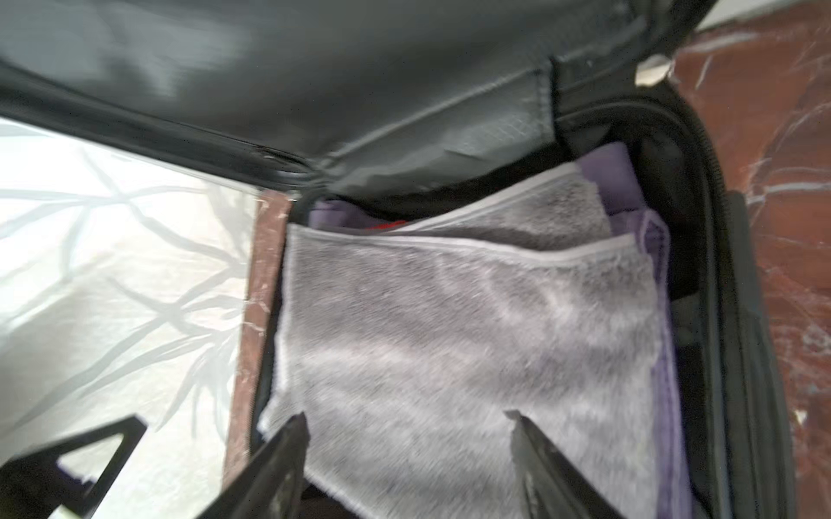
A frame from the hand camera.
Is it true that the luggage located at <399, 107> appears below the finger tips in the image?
No.
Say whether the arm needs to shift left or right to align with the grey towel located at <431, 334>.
Right.
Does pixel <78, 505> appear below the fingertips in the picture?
Yes.
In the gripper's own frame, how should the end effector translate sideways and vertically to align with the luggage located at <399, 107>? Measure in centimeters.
Left: 0.1 cm; up: 8.6 cm.
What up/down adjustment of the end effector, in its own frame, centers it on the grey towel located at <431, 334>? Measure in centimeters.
Down: 4.3 cm.
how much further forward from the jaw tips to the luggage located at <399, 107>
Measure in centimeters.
Approx. 18.3 cm.
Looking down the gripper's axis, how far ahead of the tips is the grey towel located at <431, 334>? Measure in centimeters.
Approx. 9.5 cm.
